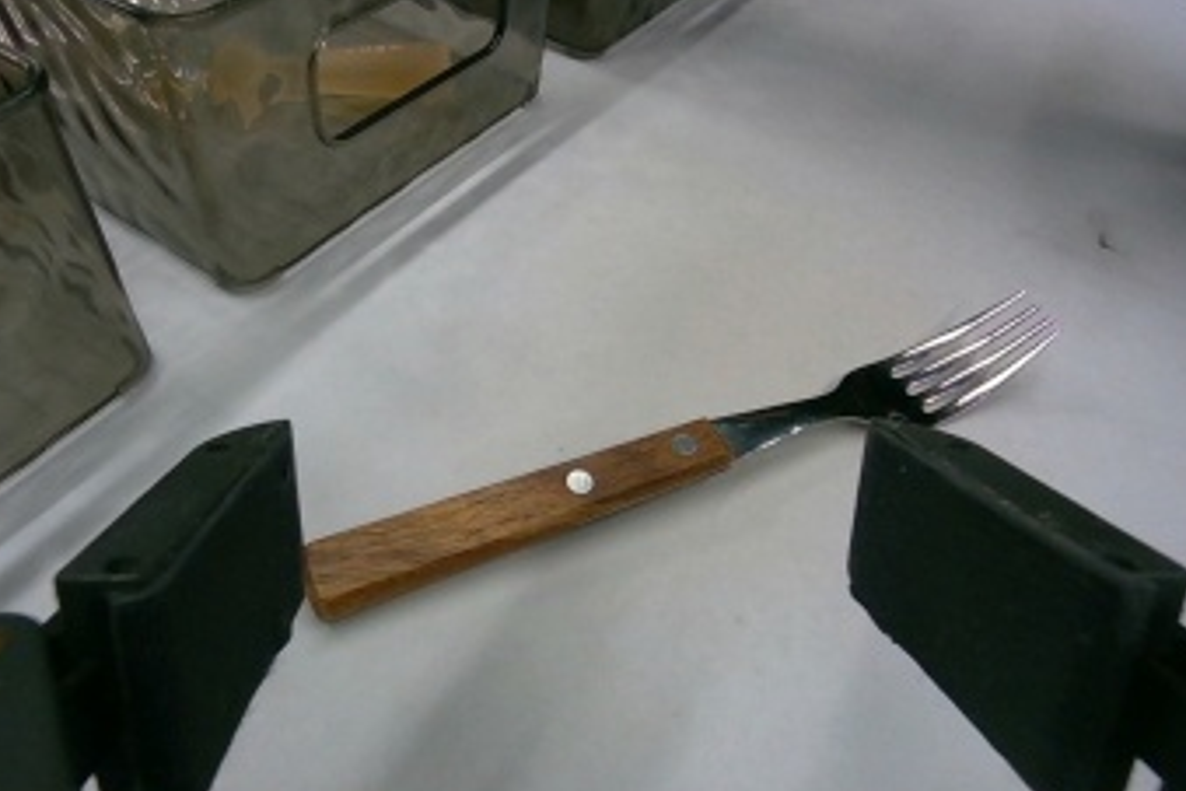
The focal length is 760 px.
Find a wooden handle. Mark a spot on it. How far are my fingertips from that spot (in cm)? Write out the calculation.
Where the fingertips would meet: pixel (582, 460), depth: about 11.4 cm
Wooden handle: pixel (379, 558), depth: about 15.5 cm
Ahead = object depth - fingertip depth = 15.5 - 11.4 = 4.1 cm
Right of the fingertips: about -3.8 cm
Down from the fingertips: about 2.3 cm
Straight-line distance = sqrt(ahead^2 + right^2 + down^2) = sqrt(4.1^2 + (-3.8)^2 + 2.3^2) = 6.0 cm
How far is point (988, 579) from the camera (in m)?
0.08
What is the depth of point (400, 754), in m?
0.14
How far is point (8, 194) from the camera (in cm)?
13.7
